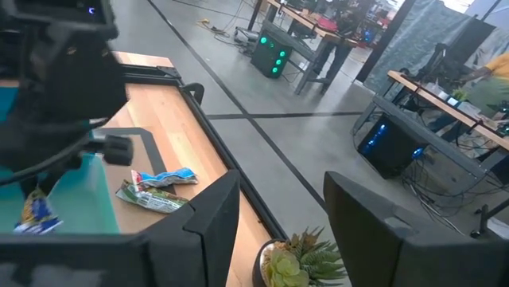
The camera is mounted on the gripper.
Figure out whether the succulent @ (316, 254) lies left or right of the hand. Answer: right
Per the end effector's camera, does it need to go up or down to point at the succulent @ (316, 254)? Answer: down
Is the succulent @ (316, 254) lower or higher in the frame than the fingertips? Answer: lower
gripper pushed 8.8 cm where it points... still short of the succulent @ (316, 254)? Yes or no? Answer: yes
